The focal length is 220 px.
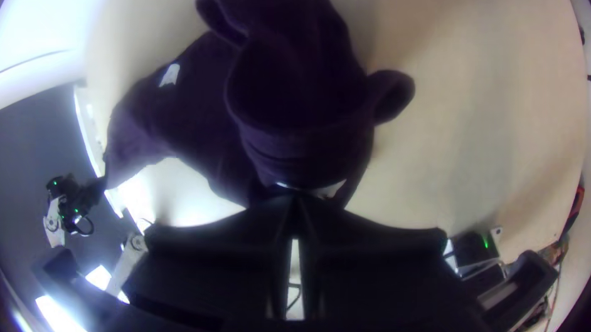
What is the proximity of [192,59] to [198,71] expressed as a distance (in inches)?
0.77

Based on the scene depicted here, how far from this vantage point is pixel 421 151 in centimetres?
20.0

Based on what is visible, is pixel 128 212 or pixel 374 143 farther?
pixel 128 212

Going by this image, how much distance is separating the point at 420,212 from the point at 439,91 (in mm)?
144

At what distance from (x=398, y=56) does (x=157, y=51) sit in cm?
35.9

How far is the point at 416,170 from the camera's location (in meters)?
0.21

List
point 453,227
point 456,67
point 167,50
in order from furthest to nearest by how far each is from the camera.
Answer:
point 167,50
point 453,227
point 456,67

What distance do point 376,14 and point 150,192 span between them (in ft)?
1.91

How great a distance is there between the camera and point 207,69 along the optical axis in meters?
0.23

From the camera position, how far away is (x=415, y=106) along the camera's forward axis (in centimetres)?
18.3

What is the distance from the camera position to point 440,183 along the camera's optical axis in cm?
20.6

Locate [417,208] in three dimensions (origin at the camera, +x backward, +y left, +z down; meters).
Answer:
(-0.229, -0.147, 0.056)

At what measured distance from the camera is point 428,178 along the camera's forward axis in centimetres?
20.9

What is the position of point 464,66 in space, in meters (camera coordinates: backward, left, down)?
(-0.145, -0.167, -0.091)

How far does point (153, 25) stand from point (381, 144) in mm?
402

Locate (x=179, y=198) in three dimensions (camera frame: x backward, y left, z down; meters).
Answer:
(-0.404, 0.242, 0.075)

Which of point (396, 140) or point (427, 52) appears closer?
point (427, 52)

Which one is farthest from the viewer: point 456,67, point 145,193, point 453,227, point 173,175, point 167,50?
point 145,193

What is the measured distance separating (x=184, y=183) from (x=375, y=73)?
14.39 inches

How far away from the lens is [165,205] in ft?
1.47

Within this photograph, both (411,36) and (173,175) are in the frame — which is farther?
(173,175)

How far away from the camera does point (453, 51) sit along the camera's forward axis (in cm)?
14.3

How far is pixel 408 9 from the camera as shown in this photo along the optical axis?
0.14 meters
